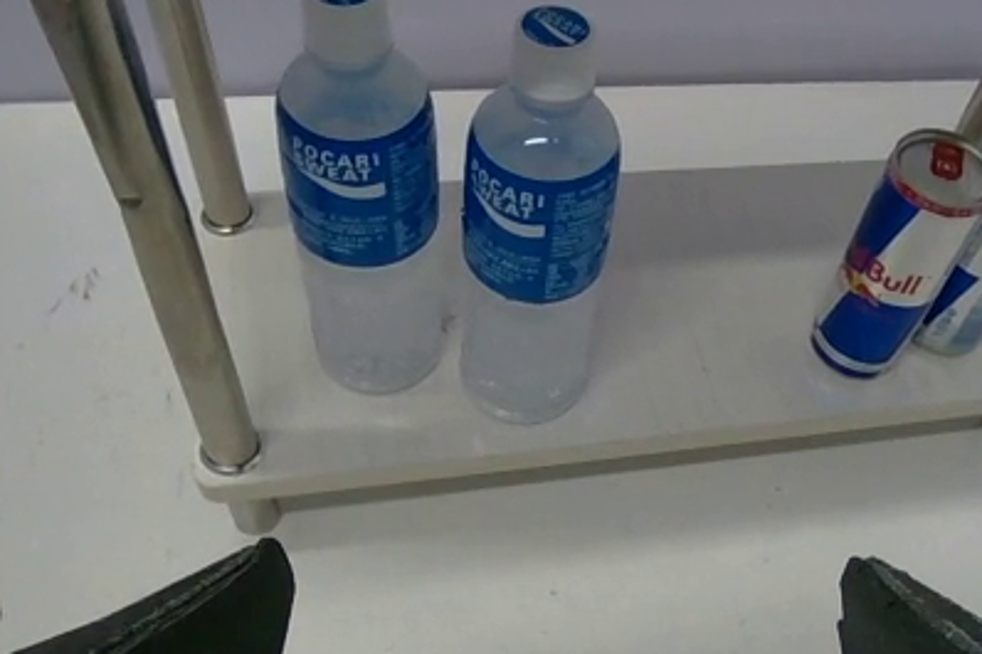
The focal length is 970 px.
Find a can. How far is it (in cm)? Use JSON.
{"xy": [936, 188], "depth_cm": 43.7}
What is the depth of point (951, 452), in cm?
60.5
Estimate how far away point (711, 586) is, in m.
0.54
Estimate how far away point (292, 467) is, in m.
0.47
